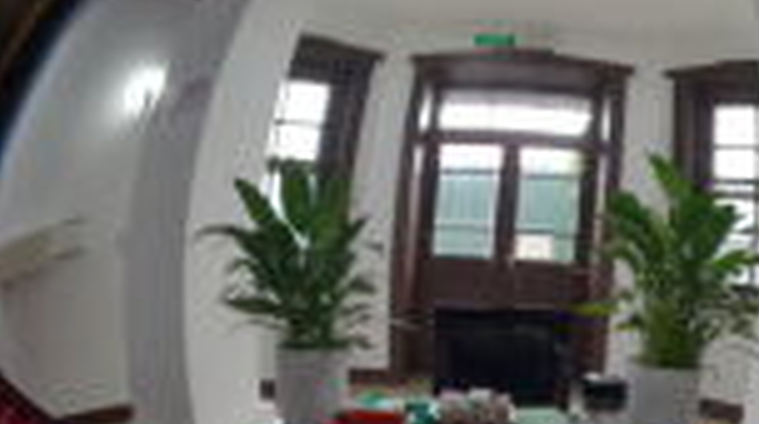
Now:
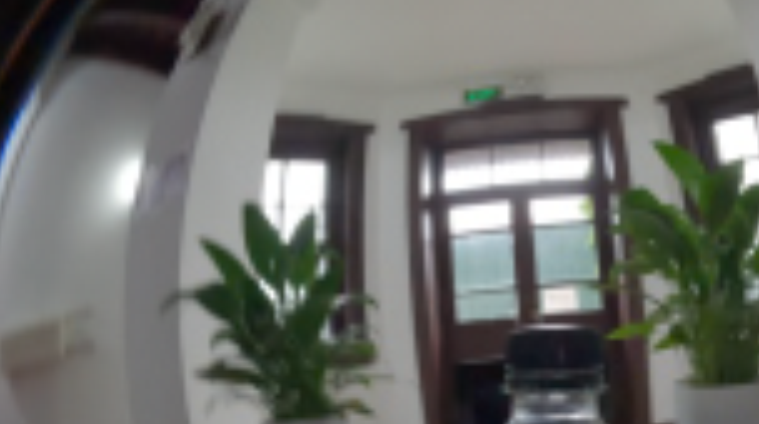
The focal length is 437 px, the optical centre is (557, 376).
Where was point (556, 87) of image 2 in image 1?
[568, 45]
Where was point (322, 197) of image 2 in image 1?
[321, 117]
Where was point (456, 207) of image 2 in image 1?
[450, 143]
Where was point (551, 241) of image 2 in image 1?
[536, 190]
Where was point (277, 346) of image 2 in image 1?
[299, 284]
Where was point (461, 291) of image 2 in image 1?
[440, 225]
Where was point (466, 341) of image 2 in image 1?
[438, 274]
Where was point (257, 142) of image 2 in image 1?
[276, 69]
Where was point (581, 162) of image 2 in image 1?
[579, 119]
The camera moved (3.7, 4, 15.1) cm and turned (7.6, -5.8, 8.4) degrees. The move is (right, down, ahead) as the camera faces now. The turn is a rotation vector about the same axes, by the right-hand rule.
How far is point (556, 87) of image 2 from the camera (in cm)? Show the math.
Match in image 1: (568, 45)
Lens distortion: too large to triangulate
Estimated depth ≈ 326.1 cm
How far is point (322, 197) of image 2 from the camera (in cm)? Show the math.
Match in image 1: (321, 117)
Lens distortion: too large to triangulate
Estimated depth ≈ 343.9 cm
